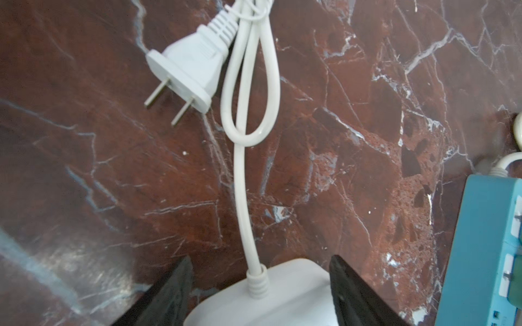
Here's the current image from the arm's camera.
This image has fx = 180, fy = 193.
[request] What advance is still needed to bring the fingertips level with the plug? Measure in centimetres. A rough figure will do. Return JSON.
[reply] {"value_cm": 3}
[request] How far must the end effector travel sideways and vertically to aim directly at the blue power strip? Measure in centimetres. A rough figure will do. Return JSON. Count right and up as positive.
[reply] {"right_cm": 19, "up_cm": -8}
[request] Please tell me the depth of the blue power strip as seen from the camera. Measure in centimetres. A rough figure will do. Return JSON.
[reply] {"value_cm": 16}
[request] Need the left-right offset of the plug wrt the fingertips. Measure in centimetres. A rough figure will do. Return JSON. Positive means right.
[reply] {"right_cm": -3}
